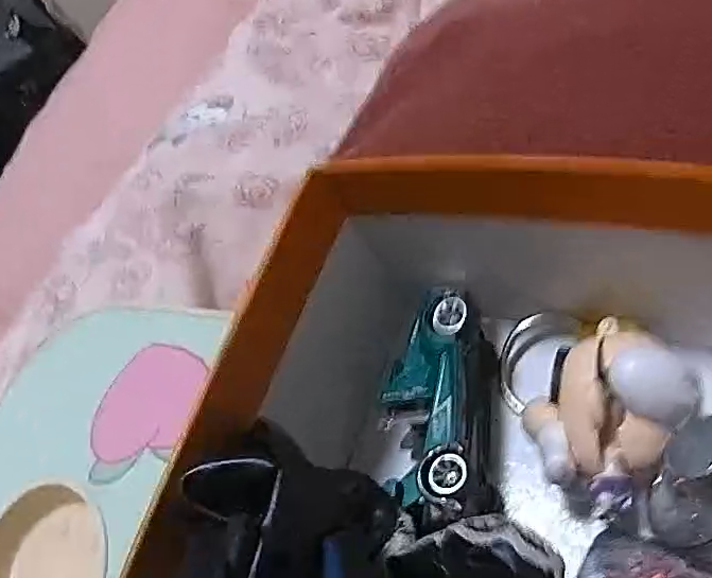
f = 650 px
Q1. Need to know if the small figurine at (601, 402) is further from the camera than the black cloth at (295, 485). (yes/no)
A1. yes

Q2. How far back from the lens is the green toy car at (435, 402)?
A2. 0.164 meters

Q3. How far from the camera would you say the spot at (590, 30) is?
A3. 0.174 meters

